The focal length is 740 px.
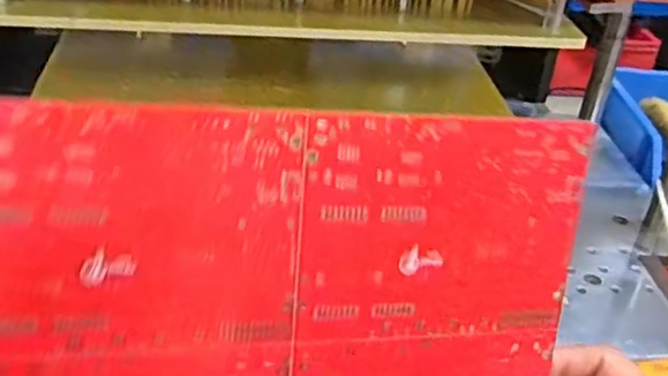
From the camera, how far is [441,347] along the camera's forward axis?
0.34 meters

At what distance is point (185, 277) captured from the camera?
0.31 m

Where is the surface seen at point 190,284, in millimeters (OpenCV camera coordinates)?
(-58, 40, 308)

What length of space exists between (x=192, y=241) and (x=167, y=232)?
0.01 metres

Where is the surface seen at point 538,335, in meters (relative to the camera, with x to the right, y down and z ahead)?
(0.100, 0.072, 0.353)

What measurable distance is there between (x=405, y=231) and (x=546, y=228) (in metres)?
0.07

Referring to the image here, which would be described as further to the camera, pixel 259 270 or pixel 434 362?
pixel 434 362

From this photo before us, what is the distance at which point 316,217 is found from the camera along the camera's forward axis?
0.31 m

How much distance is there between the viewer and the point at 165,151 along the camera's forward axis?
0.29m

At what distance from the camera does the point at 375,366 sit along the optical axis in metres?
0.34

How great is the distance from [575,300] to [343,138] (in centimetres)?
34.4

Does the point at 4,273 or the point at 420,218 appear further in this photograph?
the point at 420,218

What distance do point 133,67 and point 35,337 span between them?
0.39 metres

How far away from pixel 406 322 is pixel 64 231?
0.495 ft

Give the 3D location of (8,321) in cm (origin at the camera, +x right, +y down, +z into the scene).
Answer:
(-12.6, 5.2, 29.6)

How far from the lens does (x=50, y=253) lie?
0.29m

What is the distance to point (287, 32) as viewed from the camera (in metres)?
0.50

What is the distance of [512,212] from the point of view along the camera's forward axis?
1.083ft

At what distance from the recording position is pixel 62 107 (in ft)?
0.92

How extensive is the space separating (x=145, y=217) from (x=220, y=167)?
0.116 ft
